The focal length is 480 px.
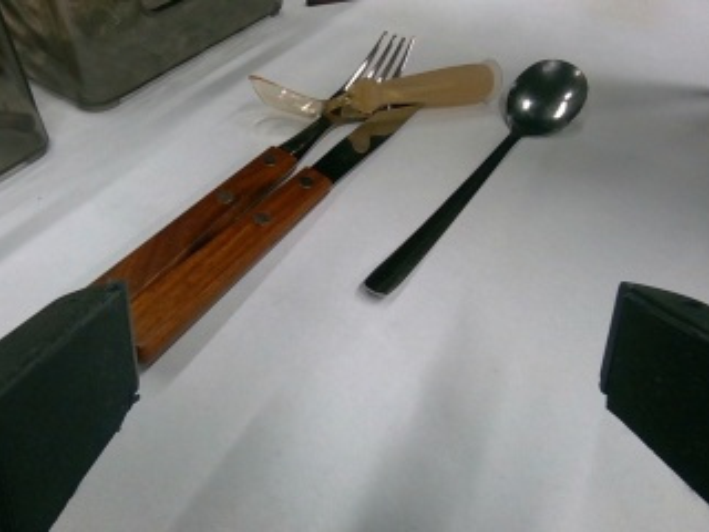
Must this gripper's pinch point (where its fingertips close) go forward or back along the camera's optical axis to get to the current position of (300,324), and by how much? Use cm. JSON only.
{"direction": "forward", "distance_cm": 4.0}

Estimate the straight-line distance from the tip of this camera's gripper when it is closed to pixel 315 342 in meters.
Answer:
0.043

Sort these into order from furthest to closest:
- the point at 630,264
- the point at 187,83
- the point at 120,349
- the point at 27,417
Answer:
the point at 187,83 → the point at 630,264 → the point at 120,349 → the point at 27,417

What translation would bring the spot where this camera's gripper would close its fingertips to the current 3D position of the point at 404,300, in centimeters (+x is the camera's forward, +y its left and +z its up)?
(5.3, -1.4, -0.4)

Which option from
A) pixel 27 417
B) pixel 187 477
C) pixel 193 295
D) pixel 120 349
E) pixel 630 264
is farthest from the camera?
pixel 630 264

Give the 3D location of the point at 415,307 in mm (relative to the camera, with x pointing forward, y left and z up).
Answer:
(166, -20, -14)

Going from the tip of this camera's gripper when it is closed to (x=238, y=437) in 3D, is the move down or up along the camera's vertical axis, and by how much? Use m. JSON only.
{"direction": "down", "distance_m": 0.039}

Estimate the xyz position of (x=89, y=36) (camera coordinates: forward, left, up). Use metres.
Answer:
(0.183, 0.105, 0.091)

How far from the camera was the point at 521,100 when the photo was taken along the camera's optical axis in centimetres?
24.6

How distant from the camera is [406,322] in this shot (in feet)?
0.529

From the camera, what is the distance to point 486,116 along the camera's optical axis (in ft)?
0.829

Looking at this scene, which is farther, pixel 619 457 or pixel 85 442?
pixel 619 457

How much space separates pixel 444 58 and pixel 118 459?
26.7 cm

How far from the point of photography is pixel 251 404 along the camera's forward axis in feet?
0.440

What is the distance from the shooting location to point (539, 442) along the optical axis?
14.3cm

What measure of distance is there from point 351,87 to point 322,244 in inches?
3.69

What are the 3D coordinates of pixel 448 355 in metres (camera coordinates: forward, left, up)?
(0.156, -0.030, -0.029)

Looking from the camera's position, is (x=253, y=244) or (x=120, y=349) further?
(x=253, y=244)

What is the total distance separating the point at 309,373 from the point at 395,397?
0.087ft

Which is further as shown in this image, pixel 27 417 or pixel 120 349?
pixel 120 349

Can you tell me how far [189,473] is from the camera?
12.0 cm

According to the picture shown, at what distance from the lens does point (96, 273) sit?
15.3 centimetres

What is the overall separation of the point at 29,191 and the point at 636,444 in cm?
22.1

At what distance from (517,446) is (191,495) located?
0.090m

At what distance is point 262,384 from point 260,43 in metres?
0.205

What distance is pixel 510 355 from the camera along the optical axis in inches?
6.29

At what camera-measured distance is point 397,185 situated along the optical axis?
0.206 meters
